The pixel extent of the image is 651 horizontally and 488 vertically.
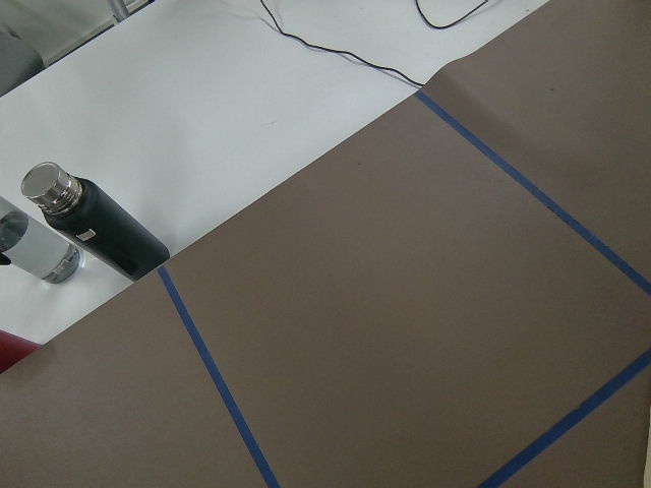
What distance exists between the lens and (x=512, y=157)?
1.811ft

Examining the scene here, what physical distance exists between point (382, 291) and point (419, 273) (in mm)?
44

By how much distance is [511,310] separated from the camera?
1.553 ft

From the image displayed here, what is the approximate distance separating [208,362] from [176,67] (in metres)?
0.635

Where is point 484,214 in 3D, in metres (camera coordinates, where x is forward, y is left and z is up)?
(0.527, -0.177, 0.037)

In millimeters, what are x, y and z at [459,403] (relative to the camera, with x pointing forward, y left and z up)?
(445, -125, -147)

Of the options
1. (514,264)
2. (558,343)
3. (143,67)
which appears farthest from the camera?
(143,67)

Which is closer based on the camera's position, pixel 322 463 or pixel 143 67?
pixel 322 463

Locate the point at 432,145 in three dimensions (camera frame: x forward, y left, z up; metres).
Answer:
(0.582, -0.131, 0.124)

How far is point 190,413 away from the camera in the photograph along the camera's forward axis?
19.52 inches

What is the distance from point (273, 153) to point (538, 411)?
53.1 centimetres

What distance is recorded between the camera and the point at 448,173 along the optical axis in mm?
560

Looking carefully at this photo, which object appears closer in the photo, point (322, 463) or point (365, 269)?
point (322, 463)

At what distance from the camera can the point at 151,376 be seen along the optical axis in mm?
524

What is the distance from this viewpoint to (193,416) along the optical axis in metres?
0.494

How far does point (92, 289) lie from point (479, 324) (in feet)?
1.872

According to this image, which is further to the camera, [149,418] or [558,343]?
[149,418]

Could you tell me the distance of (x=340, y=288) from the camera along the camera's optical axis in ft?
1.717

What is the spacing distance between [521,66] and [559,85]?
5.6 cm

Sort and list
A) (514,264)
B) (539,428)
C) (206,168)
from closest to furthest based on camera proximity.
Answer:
(539,428)
(514,264)
(206,168)

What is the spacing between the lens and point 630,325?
17.45 inches

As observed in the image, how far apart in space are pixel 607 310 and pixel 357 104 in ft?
1.603

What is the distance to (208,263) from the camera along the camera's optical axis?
57.4 cm
